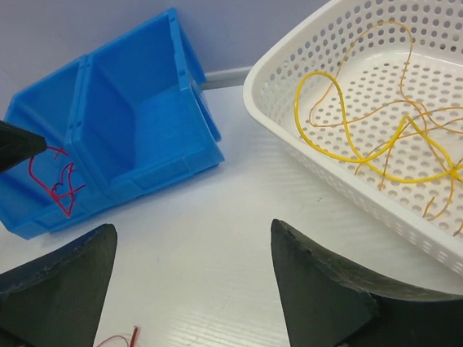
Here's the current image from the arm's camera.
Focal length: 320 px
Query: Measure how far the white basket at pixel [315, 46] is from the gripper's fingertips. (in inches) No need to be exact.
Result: The fingertips are 13 in from the white basket at pixel [315, 46].
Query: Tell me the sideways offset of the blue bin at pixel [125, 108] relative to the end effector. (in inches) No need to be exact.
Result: From here, 5 in left.
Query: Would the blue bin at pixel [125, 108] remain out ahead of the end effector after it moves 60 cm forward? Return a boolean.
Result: false
